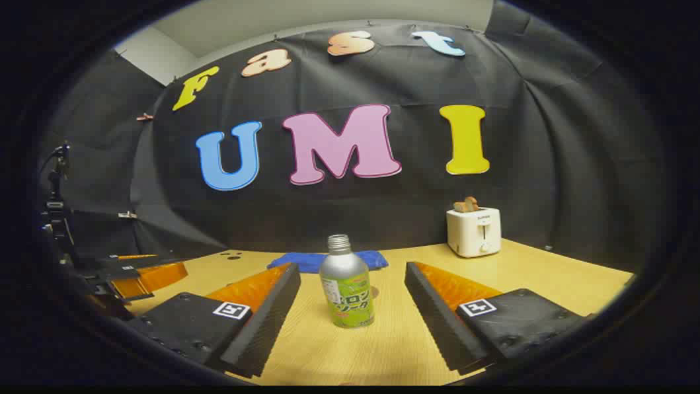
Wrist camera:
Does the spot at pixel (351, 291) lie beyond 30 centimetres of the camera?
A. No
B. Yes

A

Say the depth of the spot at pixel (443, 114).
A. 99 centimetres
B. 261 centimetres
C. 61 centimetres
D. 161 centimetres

C

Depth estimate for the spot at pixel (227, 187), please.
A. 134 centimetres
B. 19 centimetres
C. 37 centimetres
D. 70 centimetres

D

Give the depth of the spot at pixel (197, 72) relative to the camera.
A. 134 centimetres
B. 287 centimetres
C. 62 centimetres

C

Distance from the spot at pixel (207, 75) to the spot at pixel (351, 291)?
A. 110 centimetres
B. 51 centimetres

A

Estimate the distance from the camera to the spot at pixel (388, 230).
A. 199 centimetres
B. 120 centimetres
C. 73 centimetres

C

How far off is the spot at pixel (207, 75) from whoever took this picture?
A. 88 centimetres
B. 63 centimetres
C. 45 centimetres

B

